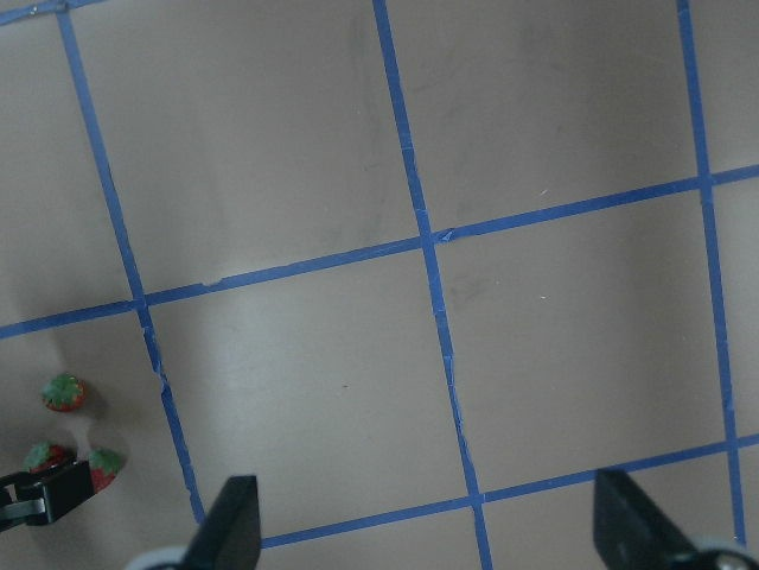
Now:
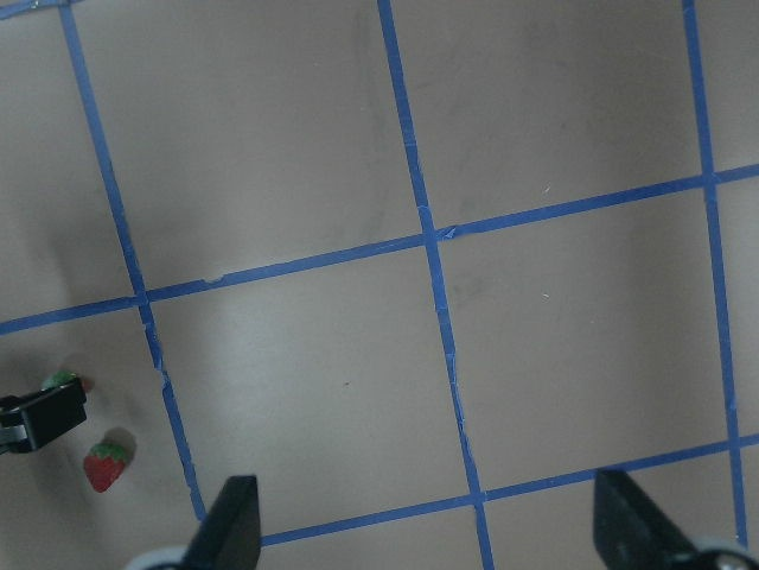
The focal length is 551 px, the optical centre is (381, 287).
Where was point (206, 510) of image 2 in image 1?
[206, 511]
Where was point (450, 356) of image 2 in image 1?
[447, 359]
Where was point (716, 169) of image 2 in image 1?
[712, 170]
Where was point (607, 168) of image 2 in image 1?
[604, 170]
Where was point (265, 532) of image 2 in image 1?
[265, 534]
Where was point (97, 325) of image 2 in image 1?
[96, 329]
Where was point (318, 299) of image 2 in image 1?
[316, 302]
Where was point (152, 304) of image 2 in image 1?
[150, 308]
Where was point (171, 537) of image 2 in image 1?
[170, 538]
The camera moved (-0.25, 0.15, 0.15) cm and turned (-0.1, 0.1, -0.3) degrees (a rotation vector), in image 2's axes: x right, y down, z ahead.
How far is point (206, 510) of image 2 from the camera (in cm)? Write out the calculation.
Same point in image 1: (206, 511)
Lens distortion: small
Without the rotation = (206, 511) rotated by (0.1, -0.1, 0.3) degrees = (204, 509)
Shift in x = 204 - 206 = -2 px, too small to triangulate
Depth: about 47.3 cm
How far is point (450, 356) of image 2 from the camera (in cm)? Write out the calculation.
Same point in image 1: (447, 359)
Lens distortion: small
Without the rotation = (447, 359) rotated by (0.1, -0.1, 0.3) degrees = (446, 358)
Shift in x = 446 - 450 = -4 px, too small to triangulate
Depth: about 45.9 cm
